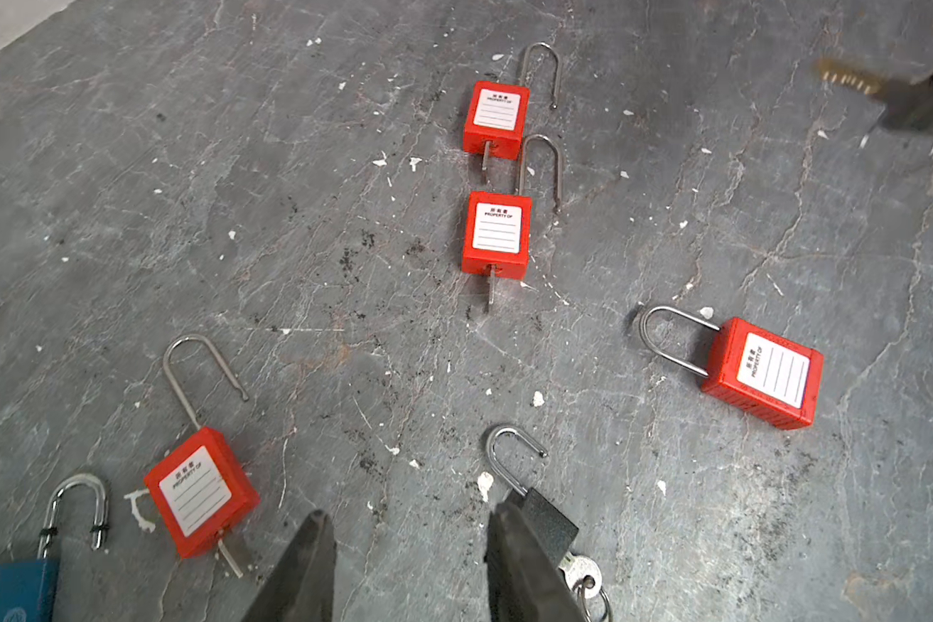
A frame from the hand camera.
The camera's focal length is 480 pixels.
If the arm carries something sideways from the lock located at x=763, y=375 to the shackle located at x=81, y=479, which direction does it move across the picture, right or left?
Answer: Left
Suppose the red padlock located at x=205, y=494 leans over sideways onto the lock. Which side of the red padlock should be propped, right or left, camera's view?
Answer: Right
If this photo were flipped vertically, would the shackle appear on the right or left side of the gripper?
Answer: Left
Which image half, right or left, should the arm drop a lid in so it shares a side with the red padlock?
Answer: Left
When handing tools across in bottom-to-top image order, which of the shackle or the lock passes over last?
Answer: The lock
